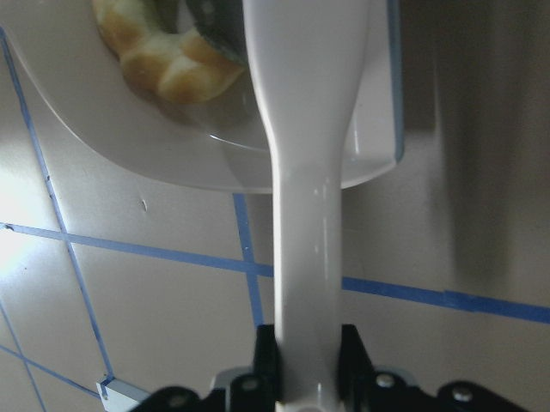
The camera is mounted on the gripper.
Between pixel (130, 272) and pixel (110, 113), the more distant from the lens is pixel (130, 272).
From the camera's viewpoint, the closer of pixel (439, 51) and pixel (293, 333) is pixel (293, 333).
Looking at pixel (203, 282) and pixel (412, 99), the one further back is pixel (203, 282).
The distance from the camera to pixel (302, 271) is 13.3 cm.
